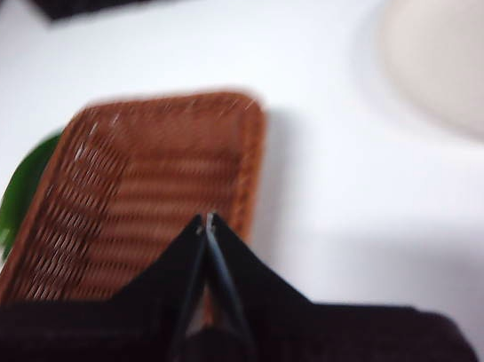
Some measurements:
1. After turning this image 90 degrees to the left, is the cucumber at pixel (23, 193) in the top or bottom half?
bottom
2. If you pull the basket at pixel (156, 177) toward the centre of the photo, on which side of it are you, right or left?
right
